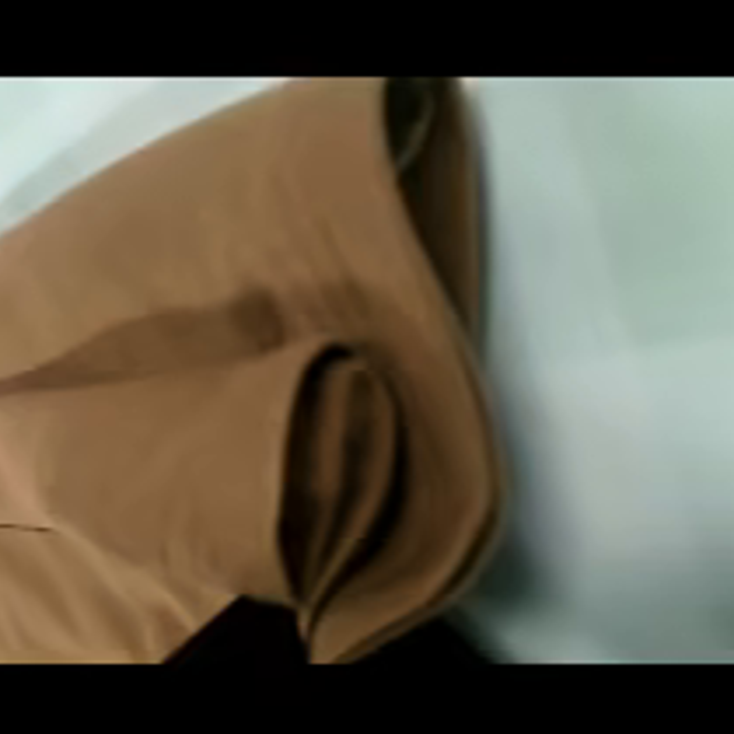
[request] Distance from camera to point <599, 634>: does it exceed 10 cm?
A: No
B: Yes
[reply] B: Yes
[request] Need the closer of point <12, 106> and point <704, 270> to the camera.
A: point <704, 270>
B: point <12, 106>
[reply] A: point <704, 270>
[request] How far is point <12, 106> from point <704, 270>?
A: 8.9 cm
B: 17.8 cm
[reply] B: 17.8 cm
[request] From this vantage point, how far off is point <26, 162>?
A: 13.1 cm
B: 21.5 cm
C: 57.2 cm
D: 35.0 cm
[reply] B: 21.5 cm
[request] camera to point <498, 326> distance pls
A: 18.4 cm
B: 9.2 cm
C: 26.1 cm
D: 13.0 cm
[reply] D: 13.0 cm
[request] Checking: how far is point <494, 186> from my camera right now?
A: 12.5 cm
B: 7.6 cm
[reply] A: 12.5 cm
